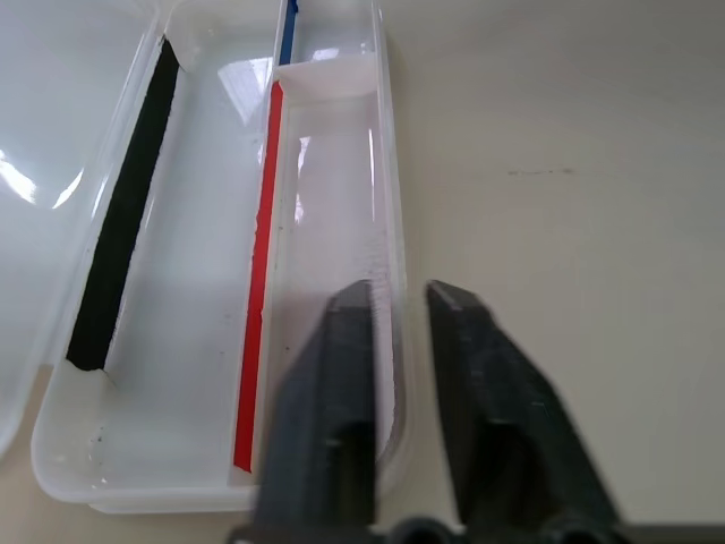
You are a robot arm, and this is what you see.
Operator: With the point at x=247, y=444 as zero, what's the depth of the point at x=151, y=252? Measure in metres. Round it.
Robot: 0.03 meters.
Operator: i need the depth for the point at x=151, y=228
a) 0.14 meters
b) 0.29 meters
c) 0.07 meters
Robot: a) 0.14 meters
Operator: Which is at a greater distance from the camera, the point at x=340, y=324 or the point at x=215, y=159?
a) the point at x=340, y=324
b) the point at x=215, y=159
Robot: b) the point at x=215, y=159
